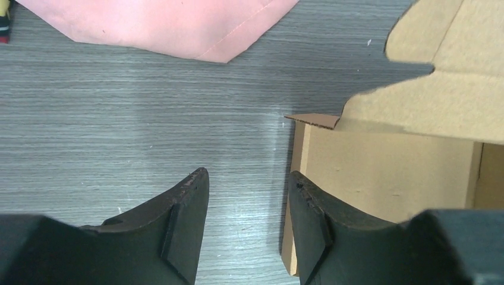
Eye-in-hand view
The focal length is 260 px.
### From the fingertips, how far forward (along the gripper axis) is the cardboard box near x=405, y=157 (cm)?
6.7

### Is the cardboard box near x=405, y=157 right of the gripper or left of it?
right

